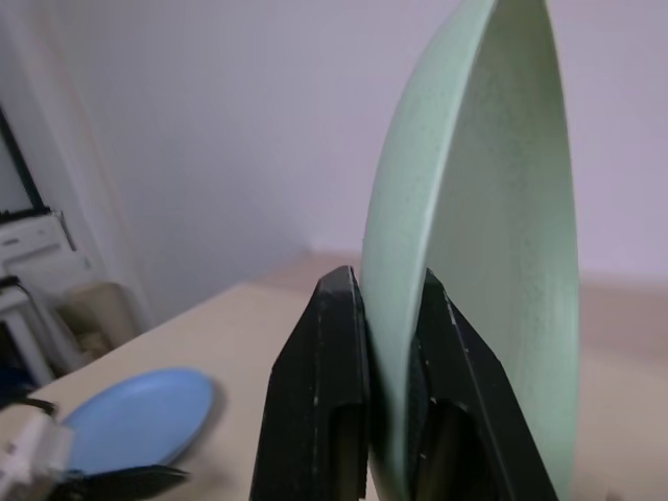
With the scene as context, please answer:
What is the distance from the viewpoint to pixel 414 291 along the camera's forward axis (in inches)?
2.48

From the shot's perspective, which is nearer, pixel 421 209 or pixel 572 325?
pixel 421 209

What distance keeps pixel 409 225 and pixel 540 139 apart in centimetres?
13.3

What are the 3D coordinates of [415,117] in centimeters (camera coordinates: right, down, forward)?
(1.5, -2.2, 6.8)

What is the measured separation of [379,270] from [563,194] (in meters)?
0.155

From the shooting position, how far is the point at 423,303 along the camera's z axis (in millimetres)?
71

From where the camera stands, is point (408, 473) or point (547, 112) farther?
point (547, 112)

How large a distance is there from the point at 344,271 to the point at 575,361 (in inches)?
6.56

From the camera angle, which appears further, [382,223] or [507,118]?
[507,118]

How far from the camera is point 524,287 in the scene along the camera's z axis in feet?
0.619

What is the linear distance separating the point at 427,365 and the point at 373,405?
0.040ft

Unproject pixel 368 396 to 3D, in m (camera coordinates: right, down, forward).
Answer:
(0.006, 0.020, 0.057)

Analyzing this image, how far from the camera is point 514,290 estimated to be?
0.602 feet

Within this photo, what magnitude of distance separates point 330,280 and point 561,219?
0.157m

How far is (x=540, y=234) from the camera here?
18.8 cm

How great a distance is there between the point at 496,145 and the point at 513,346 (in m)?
0.088

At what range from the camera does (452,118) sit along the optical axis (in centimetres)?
6.3

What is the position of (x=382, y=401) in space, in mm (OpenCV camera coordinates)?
(8, 24, 64)

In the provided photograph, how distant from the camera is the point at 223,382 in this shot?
52.1cm

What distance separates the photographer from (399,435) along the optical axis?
6.2 centimetres

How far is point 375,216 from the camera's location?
2.82 inches
